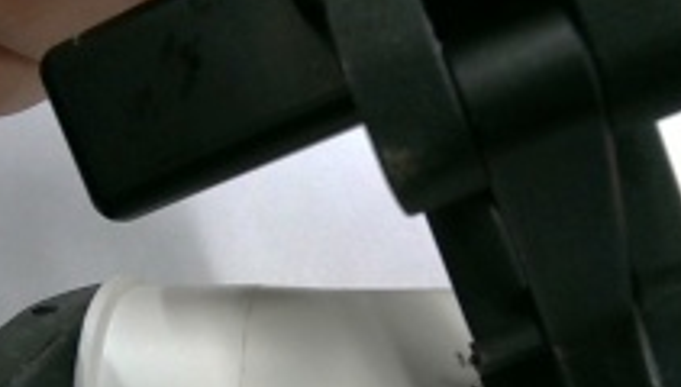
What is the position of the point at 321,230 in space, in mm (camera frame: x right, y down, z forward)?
(-5, 11, 206)

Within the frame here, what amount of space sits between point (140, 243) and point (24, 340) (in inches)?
3.58

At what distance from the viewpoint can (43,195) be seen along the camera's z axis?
175 mm

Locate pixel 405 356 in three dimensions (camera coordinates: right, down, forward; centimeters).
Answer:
(0.8, 2.0, 8.4)

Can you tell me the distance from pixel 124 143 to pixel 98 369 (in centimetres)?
3.1

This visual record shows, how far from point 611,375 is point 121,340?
0.198ft

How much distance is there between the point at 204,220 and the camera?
0.190 metres

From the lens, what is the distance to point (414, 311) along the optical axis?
8.8 cm

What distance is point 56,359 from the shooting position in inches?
3.32

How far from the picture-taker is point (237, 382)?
8.5cm

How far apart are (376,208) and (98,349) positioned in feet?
0.467

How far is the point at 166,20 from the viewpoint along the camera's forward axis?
0.074 m

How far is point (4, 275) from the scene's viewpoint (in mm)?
156

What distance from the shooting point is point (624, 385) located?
54 millimetres

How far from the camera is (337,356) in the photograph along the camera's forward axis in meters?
0.085

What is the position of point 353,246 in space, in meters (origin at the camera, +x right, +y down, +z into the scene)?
(0.004, 0.016, 0.207)
